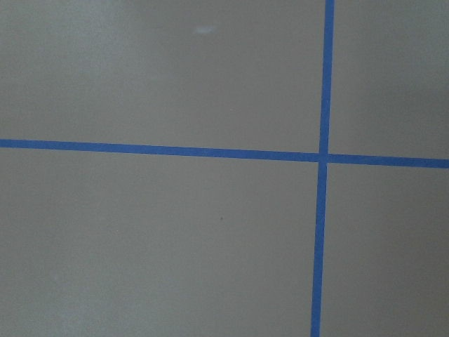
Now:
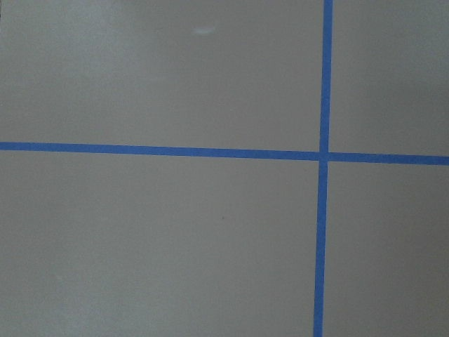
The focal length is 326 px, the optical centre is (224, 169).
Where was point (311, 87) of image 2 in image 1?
[311, 88]
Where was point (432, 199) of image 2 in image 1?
[431, 201]
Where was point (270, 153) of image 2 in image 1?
[269, 154]
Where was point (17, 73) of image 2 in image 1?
[15, 70]
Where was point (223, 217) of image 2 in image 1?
[221, 218]
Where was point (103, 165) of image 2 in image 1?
[101, 164]
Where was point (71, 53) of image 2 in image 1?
[70, 51]
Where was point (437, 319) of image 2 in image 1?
[434, 322]
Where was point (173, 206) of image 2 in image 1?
[171, 205]
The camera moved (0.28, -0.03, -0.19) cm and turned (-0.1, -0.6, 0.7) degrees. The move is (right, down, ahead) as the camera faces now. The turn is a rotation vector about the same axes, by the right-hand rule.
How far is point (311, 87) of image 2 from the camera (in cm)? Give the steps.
In image 1: (311, 88)
Lens distortion: small
Without the rotation = (311, 88) rotated by (0.1, 0.6, -0.7) degrees = (314, 86)
Disparity in x = 314 - 311 = 3 px, too small to triangulate
Depth ~ 37.1 cm
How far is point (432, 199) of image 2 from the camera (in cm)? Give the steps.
In image 1: (431, 201)
Lens distortion: small
Without the rotation = (431, 201) rotated by (0.1, 0.6, -0.7) degrees = (436, 198)
Disparity in x = 436 - 432 = 4 px, too small to triangulate
Depth ~ 35.8 cm
